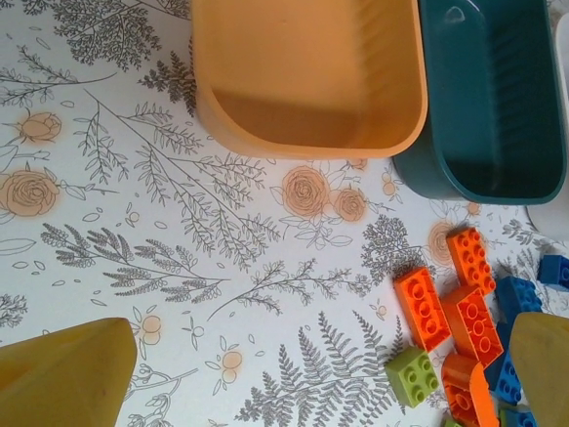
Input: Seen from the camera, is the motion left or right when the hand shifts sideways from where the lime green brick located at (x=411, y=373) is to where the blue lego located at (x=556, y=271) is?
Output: right
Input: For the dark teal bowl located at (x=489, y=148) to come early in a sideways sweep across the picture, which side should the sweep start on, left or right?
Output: right
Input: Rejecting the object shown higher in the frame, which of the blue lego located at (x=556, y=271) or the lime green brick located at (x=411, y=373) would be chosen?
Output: the lime green brick
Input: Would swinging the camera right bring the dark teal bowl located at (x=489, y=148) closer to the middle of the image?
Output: yes
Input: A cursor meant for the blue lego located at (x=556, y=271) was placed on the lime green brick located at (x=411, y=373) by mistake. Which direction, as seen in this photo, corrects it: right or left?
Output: right
